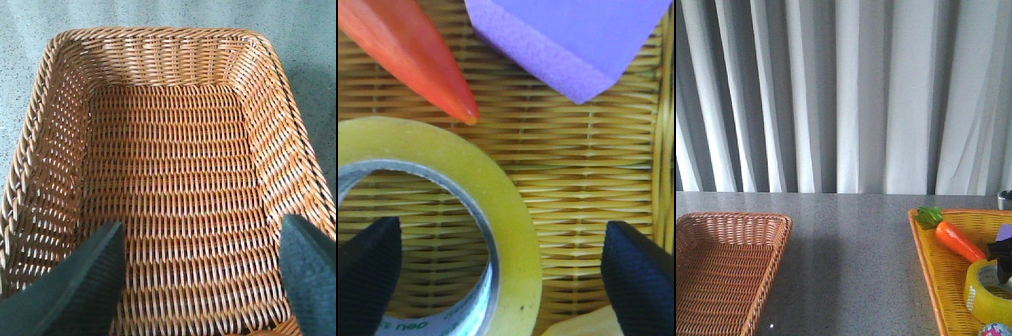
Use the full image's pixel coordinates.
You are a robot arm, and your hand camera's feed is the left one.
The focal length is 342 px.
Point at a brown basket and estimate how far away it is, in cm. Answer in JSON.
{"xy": [162, 42], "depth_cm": 39.0}
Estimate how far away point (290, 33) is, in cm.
52.0
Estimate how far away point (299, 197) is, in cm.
28.9
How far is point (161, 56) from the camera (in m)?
0.40
